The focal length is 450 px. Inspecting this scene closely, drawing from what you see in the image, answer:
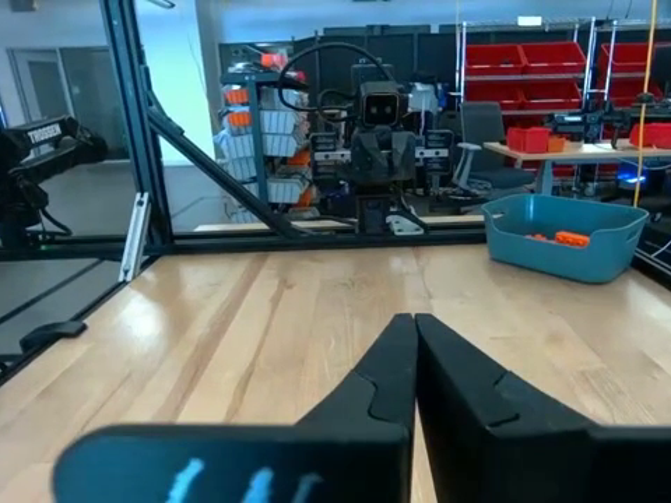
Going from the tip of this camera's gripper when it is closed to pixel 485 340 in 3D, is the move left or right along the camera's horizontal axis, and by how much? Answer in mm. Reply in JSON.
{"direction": "right", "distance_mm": 136}

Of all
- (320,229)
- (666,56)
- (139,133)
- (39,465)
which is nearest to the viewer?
(39,465)

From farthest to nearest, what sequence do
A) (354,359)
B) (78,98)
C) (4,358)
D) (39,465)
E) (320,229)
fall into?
(78,98) > (320,229) > (4,358) > (354,359) > (39,465)

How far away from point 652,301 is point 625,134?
2.603 m

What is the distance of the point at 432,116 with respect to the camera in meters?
3.612

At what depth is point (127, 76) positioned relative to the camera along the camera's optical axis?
68.6 cm

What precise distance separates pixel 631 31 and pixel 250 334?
459.0 centimetres

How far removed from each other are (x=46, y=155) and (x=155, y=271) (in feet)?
0.858

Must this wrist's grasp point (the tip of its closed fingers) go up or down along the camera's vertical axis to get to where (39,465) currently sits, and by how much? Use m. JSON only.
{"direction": "down", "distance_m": 0.132}

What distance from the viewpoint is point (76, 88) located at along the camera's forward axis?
408.4 cm

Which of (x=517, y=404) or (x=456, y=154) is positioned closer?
(x=517, y=404)

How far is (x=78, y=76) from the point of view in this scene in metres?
4.056

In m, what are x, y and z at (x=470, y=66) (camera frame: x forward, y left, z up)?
(3.696, -1.130, 1.547)

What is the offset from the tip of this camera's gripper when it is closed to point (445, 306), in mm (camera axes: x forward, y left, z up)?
(421, -113, -46)

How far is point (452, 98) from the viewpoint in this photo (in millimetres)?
3824

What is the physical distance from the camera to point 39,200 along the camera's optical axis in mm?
762

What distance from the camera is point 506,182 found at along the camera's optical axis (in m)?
3.545

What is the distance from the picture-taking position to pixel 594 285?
0.557 meters

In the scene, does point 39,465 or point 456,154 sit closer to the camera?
point 39,465

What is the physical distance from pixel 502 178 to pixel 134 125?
330.8cm

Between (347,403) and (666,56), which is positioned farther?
(666,56)

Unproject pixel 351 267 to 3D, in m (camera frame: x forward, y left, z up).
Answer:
(0.669, -0.025, -0.024)

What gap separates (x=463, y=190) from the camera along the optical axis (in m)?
3.774

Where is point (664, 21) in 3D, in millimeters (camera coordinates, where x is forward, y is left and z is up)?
(3927, -3038, 2126)

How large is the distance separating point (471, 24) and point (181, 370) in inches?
161.32

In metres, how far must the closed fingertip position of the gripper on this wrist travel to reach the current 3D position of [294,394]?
0.304

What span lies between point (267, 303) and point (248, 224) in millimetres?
326
